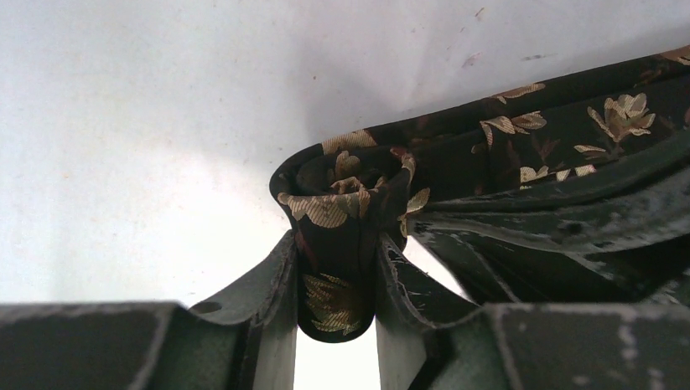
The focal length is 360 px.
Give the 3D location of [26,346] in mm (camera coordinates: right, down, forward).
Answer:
(-29, 14, 32)

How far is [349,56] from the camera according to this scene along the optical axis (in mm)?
164

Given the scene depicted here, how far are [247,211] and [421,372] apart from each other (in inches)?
5.63

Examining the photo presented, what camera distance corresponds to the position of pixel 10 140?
164 millimetres

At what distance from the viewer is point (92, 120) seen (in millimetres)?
164

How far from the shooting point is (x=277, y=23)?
0.514ft

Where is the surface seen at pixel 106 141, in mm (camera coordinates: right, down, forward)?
(-112, -25, 168)

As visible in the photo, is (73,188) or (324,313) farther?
(73,188)

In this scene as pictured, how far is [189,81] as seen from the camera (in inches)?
6.38

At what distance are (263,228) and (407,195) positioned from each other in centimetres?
8.8

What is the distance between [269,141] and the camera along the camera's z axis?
0.572 feet

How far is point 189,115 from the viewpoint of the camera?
0.167 metres

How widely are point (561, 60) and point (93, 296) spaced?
10.72 inches

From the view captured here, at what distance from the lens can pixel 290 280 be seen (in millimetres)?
97

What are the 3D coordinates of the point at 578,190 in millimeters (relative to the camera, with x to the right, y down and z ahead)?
(76, -2, 117)

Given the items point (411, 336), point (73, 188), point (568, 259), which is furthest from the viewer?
point (73, 188)

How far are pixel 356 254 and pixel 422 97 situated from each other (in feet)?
0.307

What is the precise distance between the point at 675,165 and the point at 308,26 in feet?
0.454

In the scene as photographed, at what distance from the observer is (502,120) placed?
0.169 meters

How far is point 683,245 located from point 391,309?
0.064 metres

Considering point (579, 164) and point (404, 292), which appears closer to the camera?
point (404, 292)

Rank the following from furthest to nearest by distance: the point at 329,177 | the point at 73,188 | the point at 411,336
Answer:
the point at 73,188, the point at 329,177, the point at 411,336
